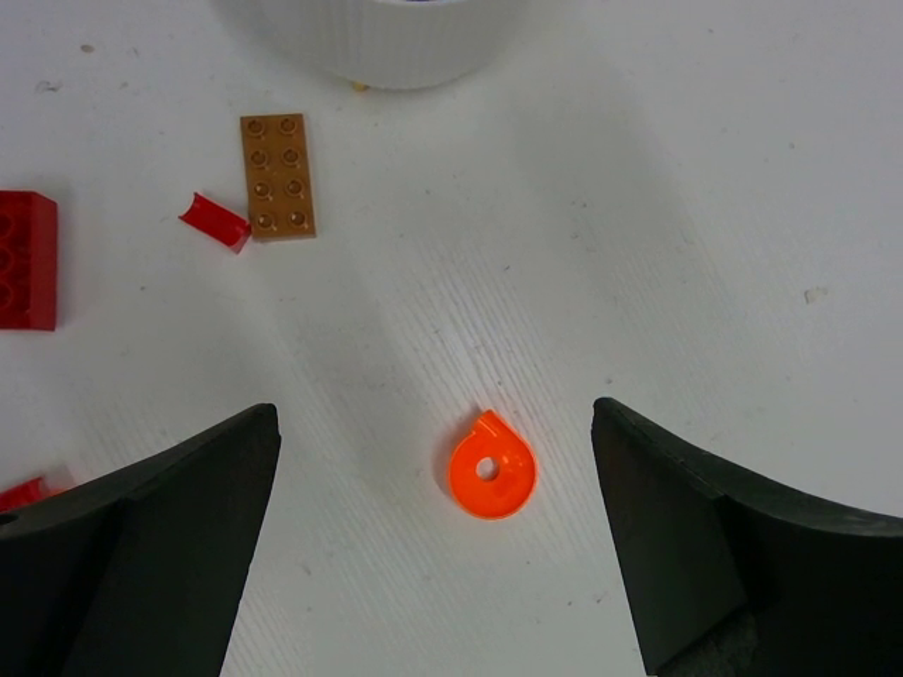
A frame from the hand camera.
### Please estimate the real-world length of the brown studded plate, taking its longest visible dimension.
6.3 centimetres

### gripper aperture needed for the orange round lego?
4.5 centimetres

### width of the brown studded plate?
3.1 centimetres

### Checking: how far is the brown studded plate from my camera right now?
28.3 centimetres

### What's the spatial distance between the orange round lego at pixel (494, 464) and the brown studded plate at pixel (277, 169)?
18.9 centimetres

